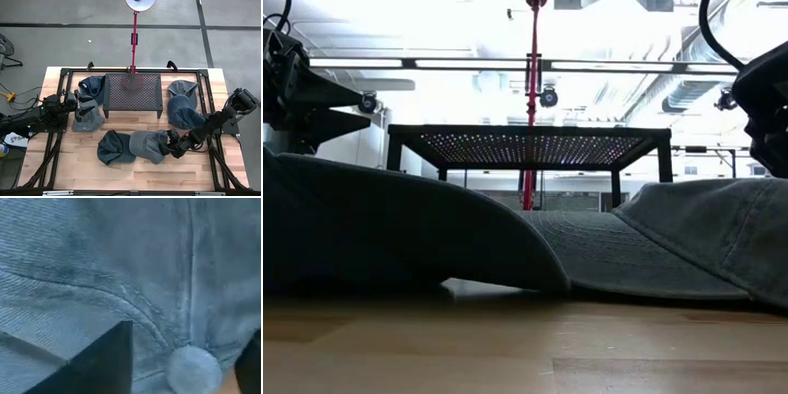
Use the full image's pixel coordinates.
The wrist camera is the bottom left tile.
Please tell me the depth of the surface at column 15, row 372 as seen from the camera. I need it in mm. I'd estimate 116 mm.
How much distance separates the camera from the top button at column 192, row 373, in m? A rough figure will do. Estimated at 0.10 m.
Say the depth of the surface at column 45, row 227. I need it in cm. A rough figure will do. About 9 cm.
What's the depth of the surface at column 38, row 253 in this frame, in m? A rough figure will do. Close to 0.10 m.
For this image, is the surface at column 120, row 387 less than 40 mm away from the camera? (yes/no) No
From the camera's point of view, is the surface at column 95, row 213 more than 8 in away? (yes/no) No
